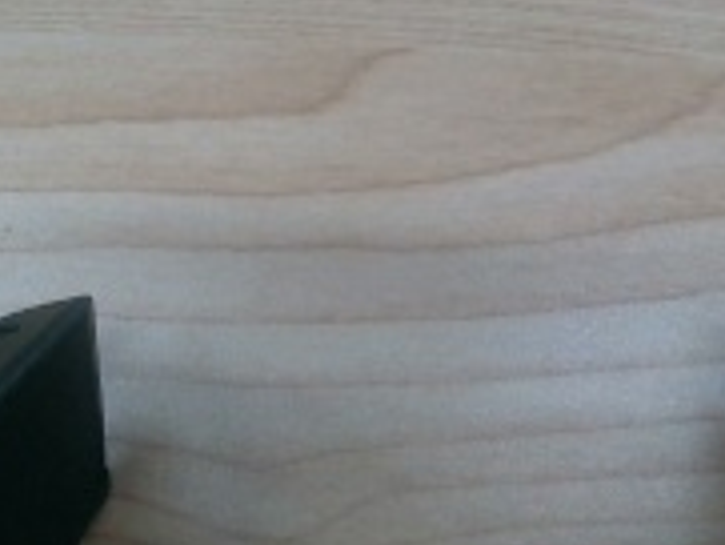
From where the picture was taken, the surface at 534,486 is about 0.14 metres away.
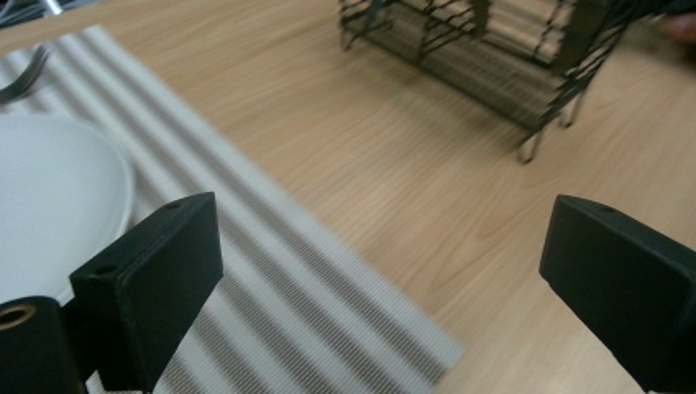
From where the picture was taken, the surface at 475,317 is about 0.19 metres away.
